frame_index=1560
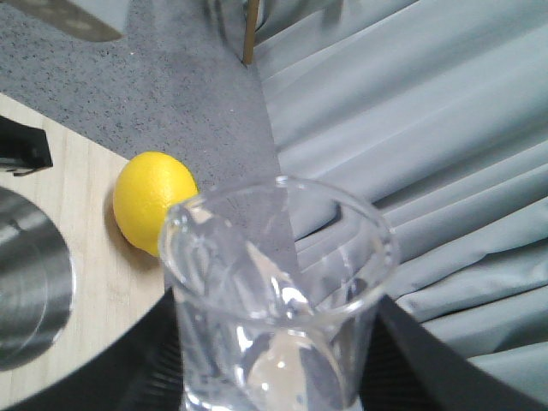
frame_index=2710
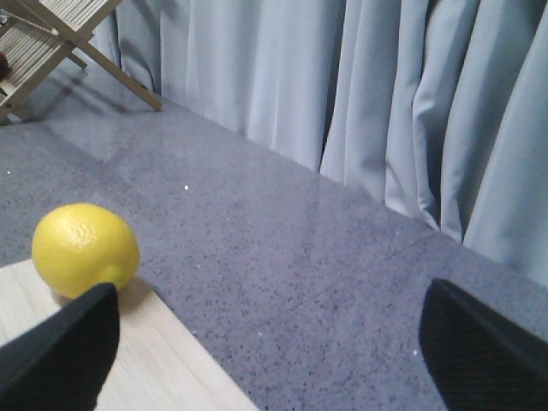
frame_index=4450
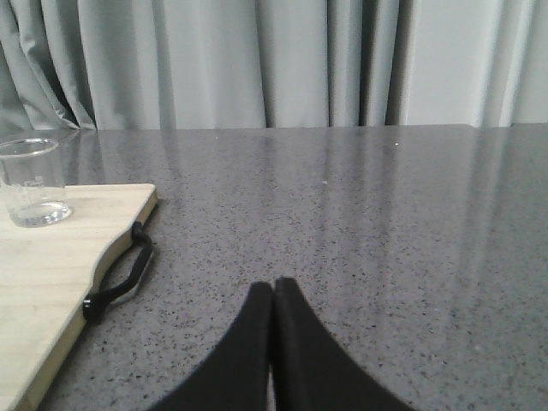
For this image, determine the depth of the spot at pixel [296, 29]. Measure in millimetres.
Somewhere near 681 mm.
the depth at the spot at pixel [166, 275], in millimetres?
It's roughly 302 mm from the lens.
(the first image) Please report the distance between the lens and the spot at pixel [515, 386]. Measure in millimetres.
The depth is 467 mm.
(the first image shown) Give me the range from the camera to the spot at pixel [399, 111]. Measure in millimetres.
Its depth is about 725 mm.
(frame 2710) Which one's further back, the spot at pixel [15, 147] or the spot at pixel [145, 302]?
That's the spot at pixel [15, 147].
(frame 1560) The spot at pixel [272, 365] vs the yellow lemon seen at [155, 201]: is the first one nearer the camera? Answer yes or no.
yes
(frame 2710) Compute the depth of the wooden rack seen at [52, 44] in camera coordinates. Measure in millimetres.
That's 740 mm.
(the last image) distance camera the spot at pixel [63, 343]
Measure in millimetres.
The depth is 220 mm.
